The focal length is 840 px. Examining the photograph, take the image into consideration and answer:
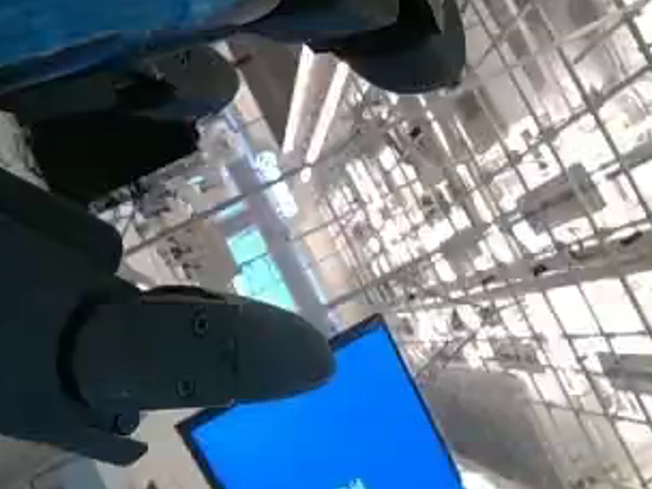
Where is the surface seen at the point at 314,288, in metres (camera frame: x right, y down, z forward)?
(-0.084, 0.288, 5.543)

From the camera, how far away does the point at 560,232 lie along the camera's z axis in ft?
17.364

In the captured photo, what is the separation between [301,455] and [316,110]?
4.439 m

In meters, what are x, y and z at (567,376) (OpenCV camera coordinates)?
(1.671, 0.917, 5.922)

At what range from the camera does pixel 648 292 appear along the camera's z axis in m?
4.878

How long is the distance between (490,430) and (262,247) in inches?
85.85

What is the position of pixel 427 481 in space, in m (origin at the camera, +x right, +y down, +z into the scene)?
(0.152, 0.357, 1.276)

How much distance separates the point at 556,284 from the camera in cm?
548.2

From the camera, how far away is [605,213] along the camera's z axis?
15.918 ft

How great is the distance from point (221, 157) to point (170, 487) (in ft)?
12.766

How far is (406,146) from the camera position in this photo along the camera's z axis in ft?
19.499

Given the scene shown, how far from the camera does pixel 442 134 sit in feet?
19.802

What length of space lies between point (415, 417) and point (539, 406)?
16.949 feet

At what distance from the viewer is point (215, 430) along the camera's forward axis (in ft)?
3.971

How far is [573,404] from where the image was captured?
5906mm

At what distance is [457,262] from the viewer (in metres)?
6.069
